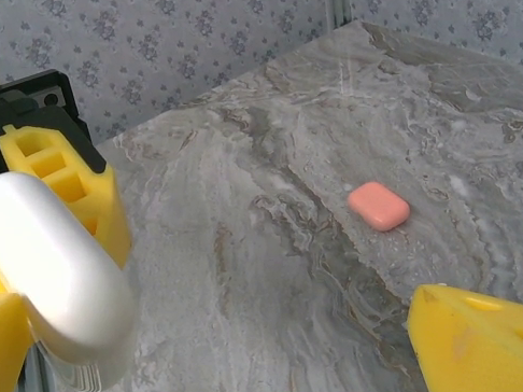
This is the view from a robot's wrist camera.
Operator: Is the small salmon-pink rounded case at column 378, row 206 too wide to fit between gripper fingers opened all the way to 0.027 m? (Y/N)
Robot: Y.
Operator: If we moved the small salmon-pink rounded case at column 378, row 206 instead of the camera, which way sideways would it need to go to be horizontally centred in the photo?
Robot: Left.
